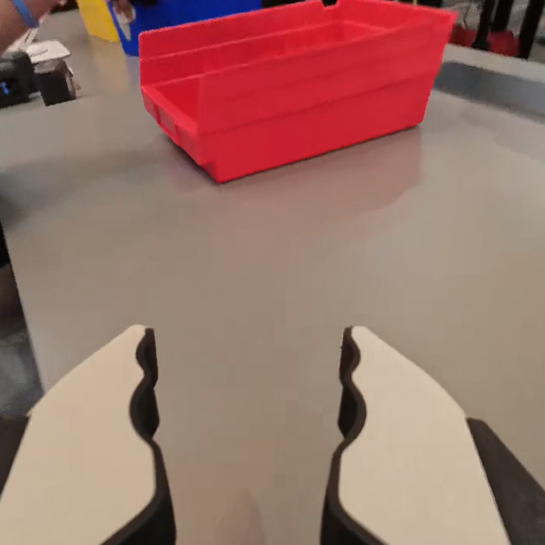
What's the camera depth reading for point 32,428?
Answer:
7.9 cm.
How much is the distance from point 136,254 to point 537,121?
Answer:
48.0 cm.
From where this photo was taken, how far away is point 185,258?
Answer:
37.2 cm.
